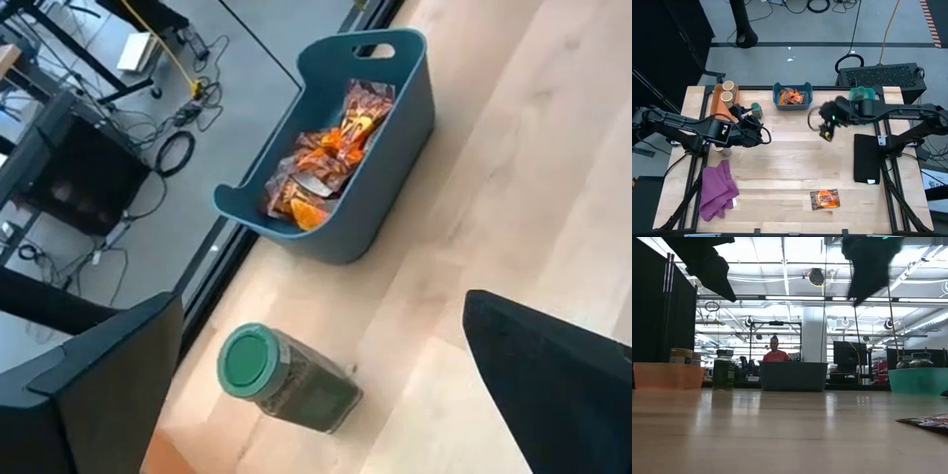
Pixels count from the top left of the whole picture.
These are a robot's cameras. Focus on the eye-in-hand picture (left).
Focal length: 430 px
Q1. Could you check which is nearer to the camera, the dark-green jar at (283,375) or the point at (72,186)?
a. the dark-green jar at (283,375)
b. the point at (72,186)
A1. a

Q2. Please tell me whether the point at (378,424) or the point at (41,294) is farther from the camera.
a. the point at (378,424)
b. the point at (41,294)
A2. b

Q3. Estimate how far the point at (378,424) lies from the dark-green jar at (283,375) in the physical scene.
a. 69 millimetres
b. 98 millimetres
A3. b

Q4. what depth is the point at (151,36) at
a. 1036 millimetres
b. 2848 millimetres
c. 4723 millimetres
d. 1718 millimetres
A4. b

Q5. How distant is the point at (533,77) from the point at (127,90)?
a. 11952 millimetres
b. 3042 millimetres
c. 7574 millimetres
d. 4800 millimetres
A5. b

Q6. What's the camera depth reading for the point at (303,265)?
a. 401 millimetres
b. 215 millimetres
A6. a

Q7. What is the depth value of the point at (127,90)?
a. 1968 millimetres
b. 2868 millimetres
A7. b

